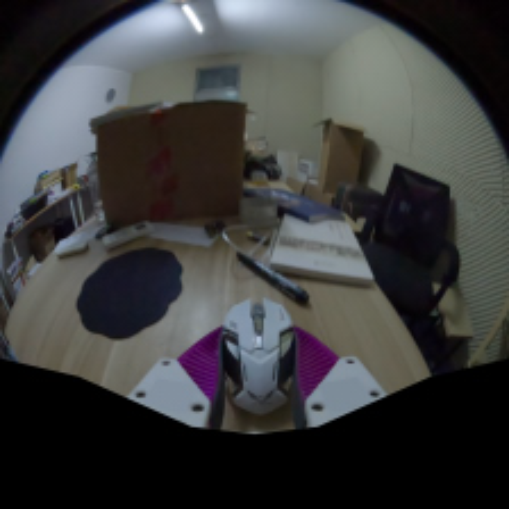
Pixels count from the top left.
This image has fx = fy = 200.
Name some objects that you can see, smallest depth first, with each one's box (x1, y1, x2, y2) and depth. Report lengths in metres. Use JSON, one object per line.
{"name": "black round mat", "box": [77, 248, 182, 339], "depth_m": 0.251}
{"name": "black marker pen", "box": [236, 252, 309, 304], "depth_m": 0.270}
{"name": "white book", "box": [270, 216, 375, 284], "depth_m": 0.347}
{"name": "white power strip", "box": [102, 223, 152, 250], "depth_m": 0.406}
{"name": "large cardboard box", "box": [95, 102, 245, 227], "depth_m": 0.428}
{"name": "white paper sheet", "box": [150, 223, 216, 248], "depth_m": 0.445}
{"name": "blue book", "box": [243, 189, 343, 223], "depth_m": 0.506}
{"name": "black office chair", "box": [359, 164, 459, 325], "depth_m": 0.931}
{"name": "tall cardboard box", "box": [318, 118, 364, 193], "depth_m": 1.628}

